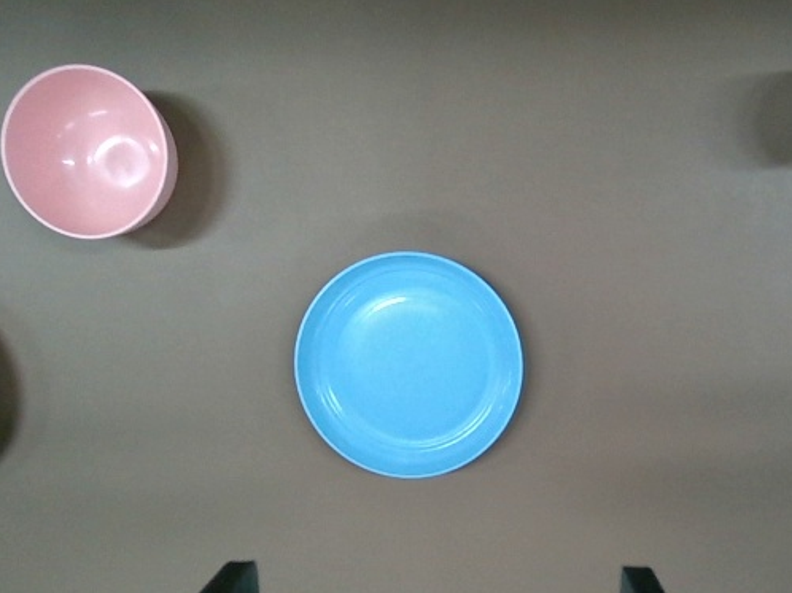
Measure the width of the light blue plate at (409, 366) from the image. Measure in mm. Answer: Approx. 200 millimeters
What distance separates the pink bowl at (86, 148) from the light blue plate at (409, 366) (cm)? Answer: Approx. 33.6 centimeters
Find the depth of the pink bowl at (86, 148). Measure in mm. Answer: Approx. 528 millimeters
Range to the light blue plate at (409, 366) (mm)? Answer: Approx. 551 millimeters
